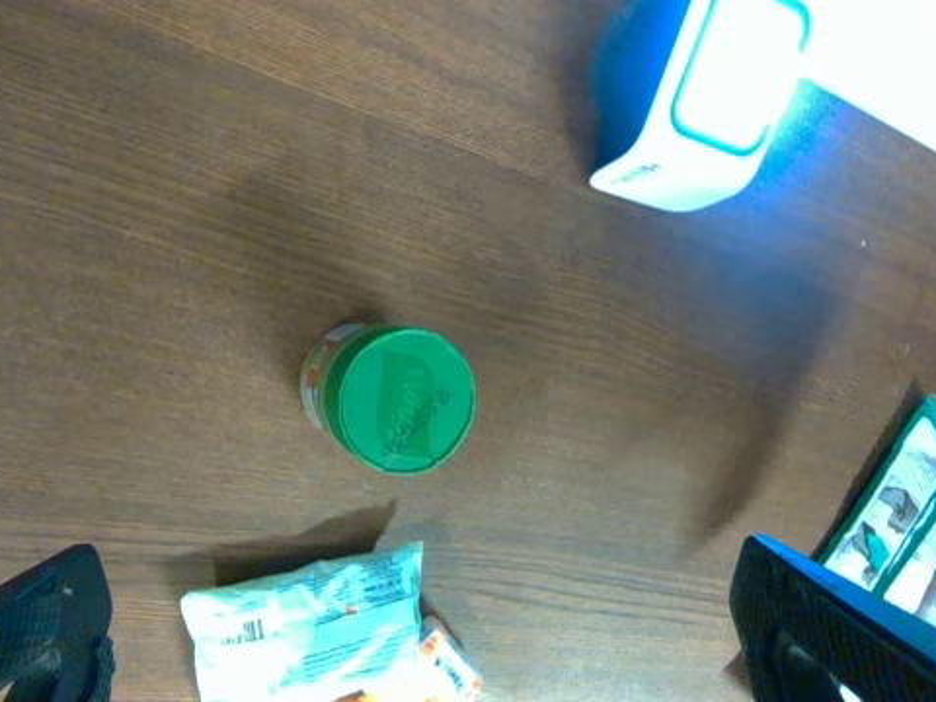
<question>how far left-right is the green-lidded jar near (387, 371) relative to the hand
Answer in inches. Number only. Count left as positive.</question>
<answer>0.6</answer>
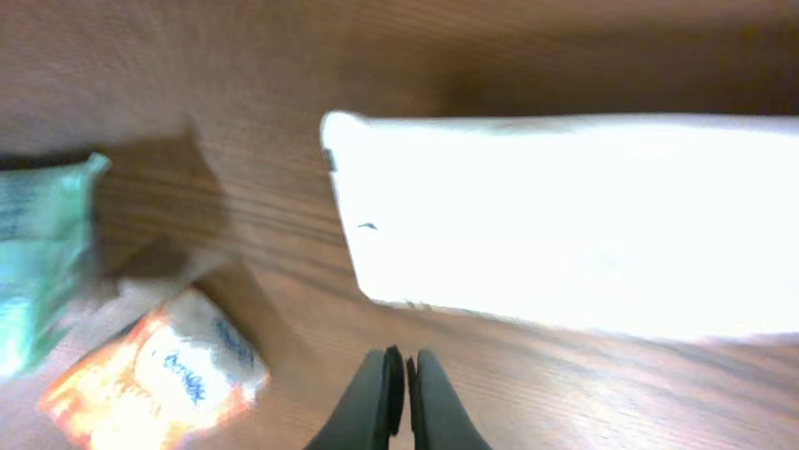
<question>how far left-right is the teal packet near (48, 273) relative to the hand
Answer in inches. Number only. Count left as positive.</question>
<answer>4.4</answer>
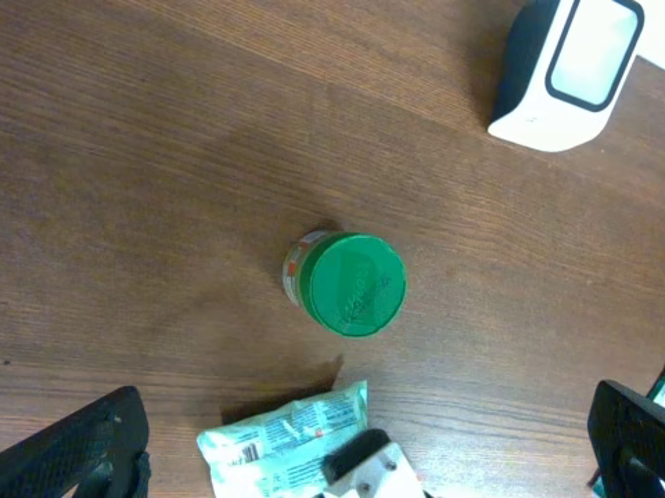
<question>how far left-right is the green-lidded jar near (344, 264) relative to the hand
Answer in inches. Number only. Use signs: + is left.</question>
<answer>0.7</answer>
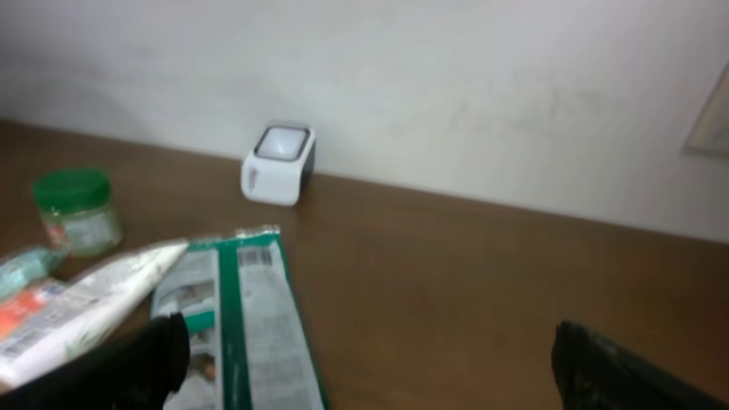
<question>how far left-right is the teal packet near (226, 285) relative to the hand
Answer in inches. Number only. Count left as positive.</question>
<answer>5.4</answer>
